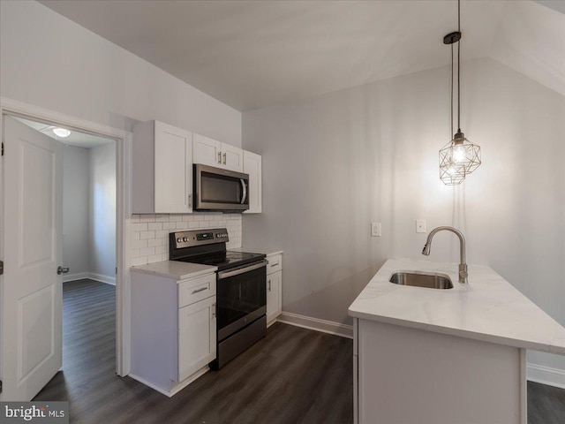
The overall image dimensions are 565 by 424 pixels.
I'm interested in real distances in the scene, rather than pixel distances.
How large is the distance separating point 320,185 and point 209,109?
1.55m

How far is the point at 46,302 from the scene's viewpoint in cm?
204

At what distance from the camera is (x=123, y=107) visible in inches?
86.6

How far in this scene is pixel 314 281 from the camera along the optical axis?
3.07m

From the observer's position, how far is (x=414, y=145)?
8.36ft

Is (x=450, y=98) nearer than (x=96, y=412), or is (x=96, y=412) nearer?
(x=96, y=412)

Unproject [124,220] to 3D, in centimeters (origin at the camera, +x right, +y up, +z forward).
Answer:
(-130, -7, 219)

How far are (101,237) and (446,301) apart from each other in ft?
19.0

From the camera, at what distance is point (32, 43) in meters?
1.69

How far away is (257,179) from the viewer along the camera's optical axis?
3311 mm

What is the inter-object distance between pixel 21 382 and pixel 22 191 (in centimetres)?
125

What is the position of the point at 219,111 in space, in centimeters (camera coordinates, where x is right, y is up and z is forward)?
(-76, 121, 322)

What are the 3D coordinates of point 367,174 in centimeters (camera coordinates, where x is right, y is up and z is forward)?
(88, 39, 277)

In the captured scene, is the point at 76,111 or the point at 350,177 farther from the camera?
the point at 350,177

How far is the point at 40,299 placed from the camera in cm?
197

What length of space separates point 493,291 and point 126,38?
306 cm

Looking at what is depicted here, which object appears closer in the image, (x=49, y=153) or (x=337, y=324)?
(x=49, y=153)

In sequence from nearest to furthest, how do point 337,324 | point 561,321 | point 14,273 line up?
point 14,273
point 561,321
point 337,324

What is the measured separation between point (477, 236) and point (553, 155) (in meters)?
0.81

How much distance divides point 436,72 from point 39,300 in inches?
148

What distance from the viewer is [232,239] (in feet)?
11.1

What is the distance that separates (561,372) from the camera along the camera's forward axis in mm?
2080

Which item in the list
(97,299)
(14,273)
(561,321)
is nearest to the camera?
(14,273)
